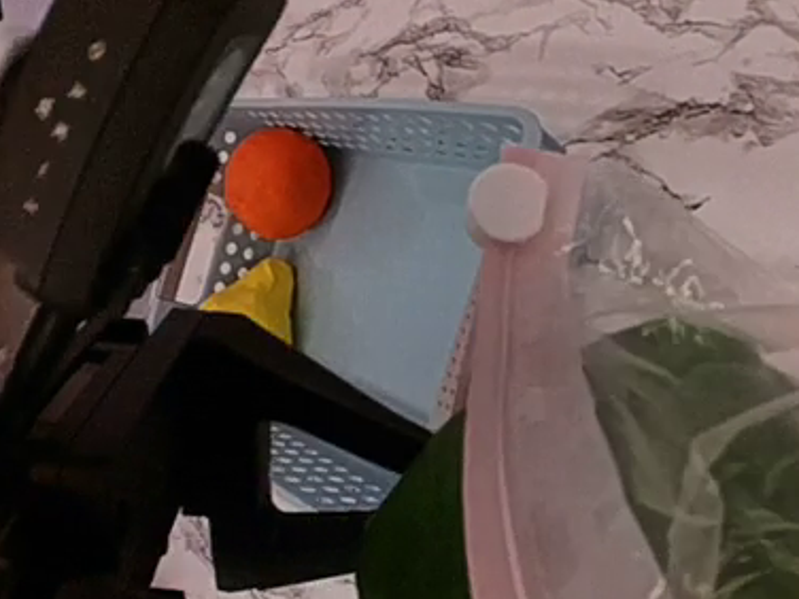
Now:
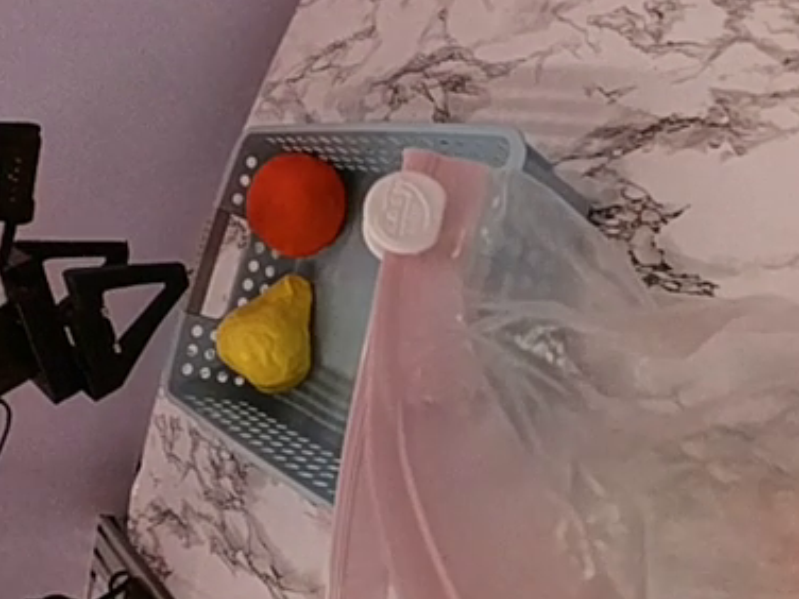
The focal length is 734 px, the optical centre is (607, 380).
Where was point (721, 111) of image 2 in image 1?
[744, 98]
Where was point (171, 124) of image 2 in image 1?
hidden
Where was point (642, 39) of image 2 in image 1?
[658, 17]
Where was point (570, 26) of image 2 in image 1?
[578, 0]
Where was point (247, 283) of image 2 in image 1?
[224, 267]
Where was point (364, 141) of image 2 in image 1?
[354, 117]
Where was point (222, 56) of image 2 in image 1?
hidden
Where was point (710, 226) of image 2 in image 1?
[733, 220]
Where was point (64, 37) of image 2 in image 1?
[33, 2]
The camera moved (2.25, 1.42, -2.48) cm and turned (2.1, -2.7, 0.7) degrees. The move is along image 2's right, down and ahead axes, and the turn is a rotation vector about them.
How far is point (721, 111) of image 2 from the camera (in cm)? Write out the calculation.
In image 1: (744, 98)
Lens distortion: too large to triangulate
Depth ≈ 37.6 cm
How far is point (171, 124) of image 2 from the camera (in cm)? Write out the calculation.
In image 1: hidden, so can't triangulate
Depth ≈ 64.6 cm
